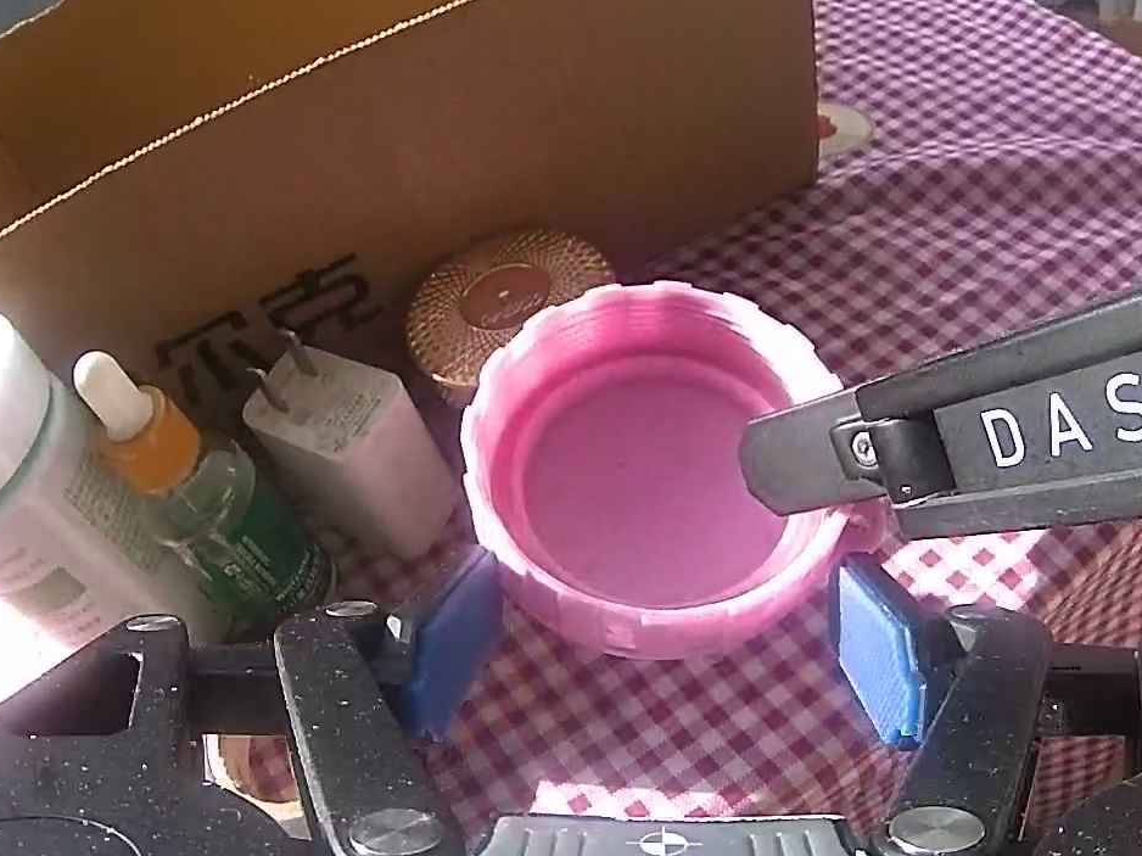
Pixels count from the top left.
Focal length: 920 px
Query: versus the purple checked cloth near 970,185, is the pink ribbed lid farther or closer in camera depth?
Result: Closer.
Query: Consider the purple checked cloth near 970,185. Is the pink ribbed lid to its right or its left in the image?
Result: Left.
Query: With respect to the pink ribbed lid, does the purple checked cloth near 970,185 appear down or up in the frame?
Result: Up.
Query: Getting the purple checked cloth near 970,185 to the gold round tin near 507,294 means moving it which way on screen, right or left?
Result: Left.
